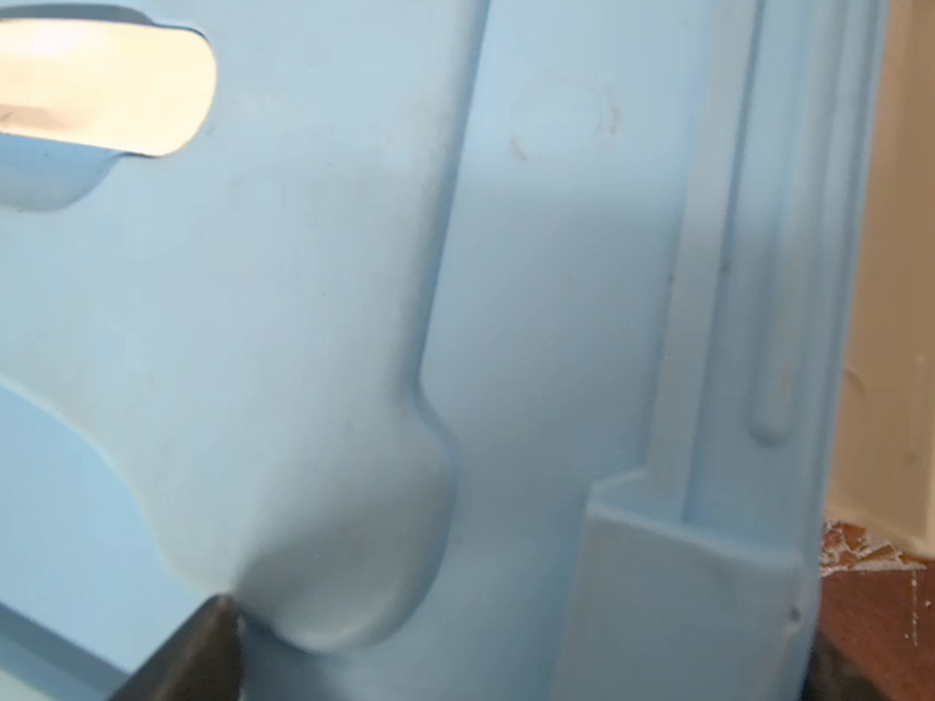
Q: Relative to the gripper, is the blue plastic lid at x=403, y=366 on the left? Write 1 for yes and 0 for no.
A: 1
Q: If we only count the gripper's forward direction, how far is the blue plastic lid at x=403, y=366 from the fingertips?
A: That'd be 1.6 cm.
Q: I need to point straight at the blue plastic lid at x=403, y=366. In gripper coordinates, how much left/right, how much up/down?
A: Move the gripper 1.1 cm to the left and 3.3 cm up.
